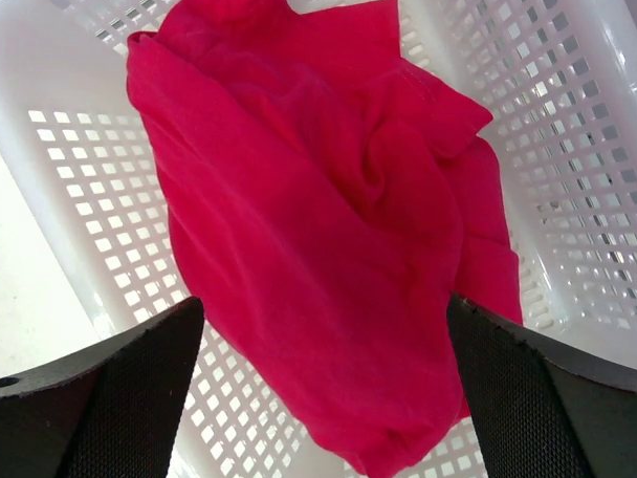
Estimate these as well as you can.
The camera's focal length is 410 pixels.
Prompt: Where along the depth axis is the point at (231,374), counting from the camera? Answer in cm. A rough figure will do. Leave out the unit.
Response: 25

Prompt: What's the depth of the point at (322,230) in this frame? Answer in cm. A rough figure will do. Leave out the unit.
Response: 20

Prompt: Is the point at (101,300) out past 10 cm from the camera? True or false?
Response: True.

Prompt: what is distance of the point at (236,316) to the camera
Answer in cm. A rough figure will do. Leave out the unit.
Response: 24

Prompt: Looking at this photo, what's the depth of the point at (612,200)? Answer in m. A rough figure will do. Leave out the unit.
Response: 0.20

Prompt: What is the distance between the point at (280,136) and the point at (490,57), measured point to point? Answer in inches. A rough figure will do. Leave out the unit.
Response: 5

